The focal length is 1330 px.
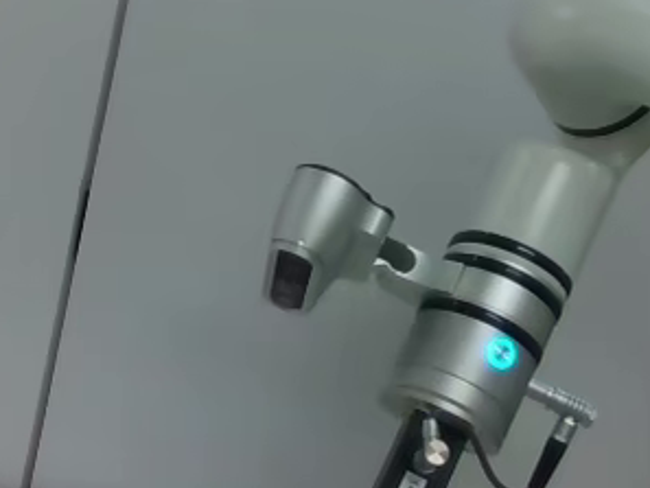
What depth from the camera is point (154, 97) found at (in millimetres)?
799

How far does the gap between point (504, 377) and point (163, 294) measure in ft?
0.966

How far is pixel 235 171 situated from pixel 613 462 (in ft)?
0.923

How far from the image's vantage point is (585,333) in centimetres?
80.7

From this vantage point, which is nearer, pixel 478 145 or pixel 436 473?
pixel 436 473

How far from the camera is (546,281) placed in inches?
23.65

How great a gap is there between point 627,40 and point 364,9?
22.3 cm

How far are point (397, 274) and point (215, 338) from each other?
230mm

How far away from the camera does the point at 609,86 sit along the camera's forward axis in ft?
1.992

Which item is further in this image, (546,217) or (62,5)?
(62,5)

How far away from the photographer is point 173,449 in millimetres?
828

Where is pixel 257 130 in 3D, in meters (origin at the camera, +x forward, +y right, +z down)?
(0.799, -0.040, -0.068)

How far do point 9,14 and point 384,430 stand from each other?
0.341m

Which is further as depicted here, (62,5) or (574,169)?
(62,5)

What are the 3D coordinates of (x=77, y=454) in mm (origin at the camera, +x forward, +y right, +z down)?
(831, -155, 133)

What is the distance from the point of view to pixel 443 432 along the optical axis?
0.571m

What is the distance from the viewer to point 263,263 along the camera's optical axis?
0.810m

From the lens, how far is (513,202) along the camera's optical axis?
2.027 ft

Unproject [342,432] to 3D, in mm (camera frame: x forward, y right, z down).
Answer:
(822, 10, 115)

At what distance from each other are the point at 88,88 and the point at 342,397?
24.4 cm

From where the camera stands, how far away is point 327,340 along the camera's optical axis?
815mm
